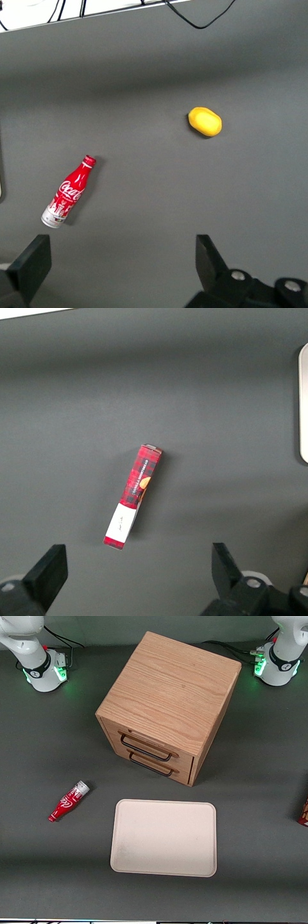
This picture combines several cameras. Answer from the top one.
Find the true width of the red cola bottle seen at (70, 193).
Around 5.2 cm, I'd say.

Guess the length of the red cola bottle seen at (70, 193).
Maybe 19.4 cm.

